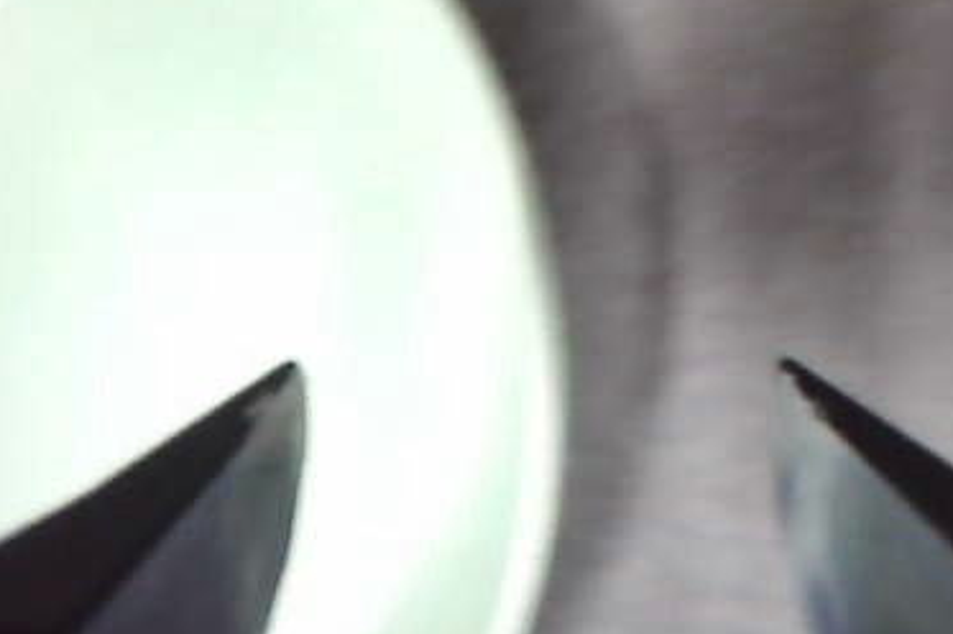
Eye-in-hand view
the plate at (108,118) from gripper fingertips: 5.7 inches.
